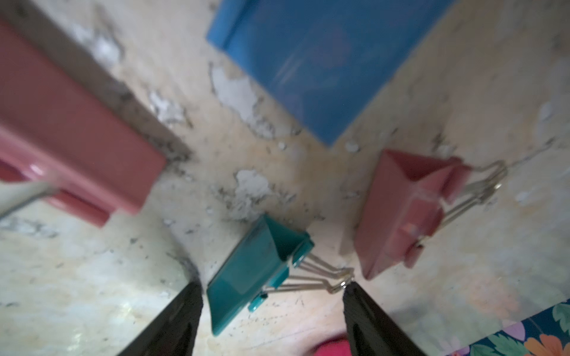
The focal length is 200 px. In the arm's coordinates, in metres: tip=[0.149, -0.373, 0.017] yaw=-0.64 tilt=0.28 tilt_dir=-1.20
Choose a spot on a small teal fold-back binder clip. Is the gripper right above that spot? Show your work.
Small teal fold-back binder clip: pixel (234, 283)
Where the gripper would land: (272, 275)
Offset right in the picture ≈ -0.018 m
Offset up in the picture ≈ 0.018 m (measured parallel to the ground, though from here the point appears below the landing spot)
Picture right, in the arm's axes = (cos(yaw), sin(yaw)) = (cos(-0.64), sin(-0.64)) = (0.802, -0.597)
Picture up, in the arm's axes = (-sin(yaw), cos(yaw)) = (0.597, 0.802)
Move = offset right * picture right + offset up * picture up = -0.018 * (0.802, -0.597) + 0.018 * (0.597, 0.802) = (-0.004, 0.025) m
New position = tip + move = (0.149, -0.373) + (-0.004, 0.025) = (0.145, -0.348) m
Distance to move = sqrt((-0.004)^2 + 0.025^2) = 0.025 m
Lined up (within 0.02 m)? 0.025 >= 0.02, so no
